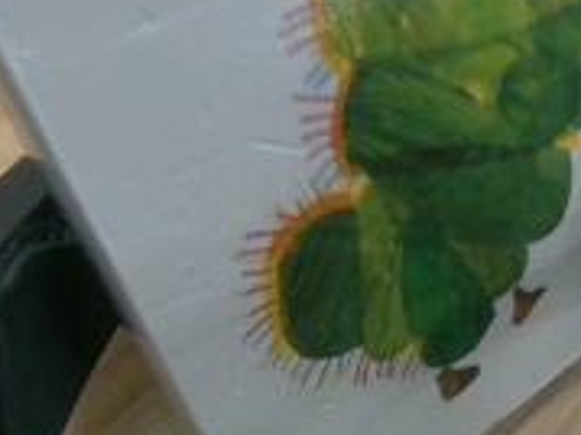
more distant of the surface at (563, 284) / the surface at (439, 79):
The surface at (563, 284).
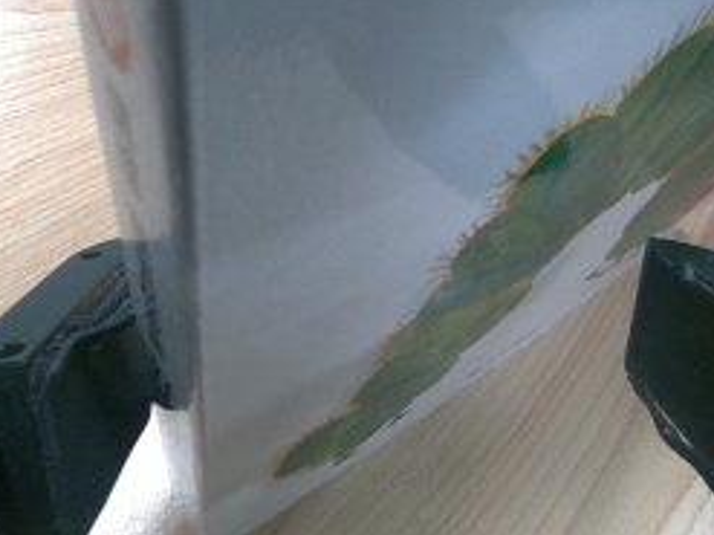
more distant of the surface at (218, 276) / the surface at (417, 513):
The surface at (417, 513).
